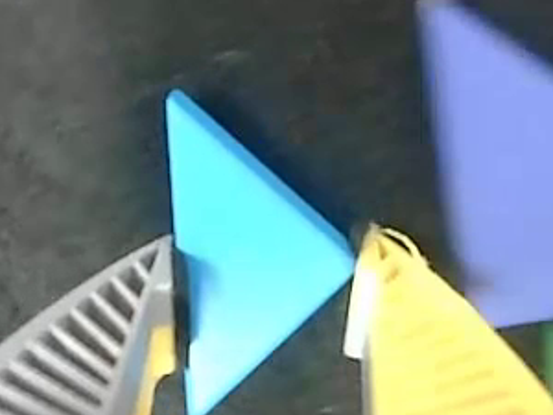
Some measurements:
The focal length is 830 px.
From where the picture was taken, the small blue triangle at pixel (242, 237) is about 12 cm away.
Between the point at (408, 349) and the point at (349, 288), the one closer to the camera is the point at (408, 349).
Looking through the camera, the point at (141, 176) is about 13 cm away.
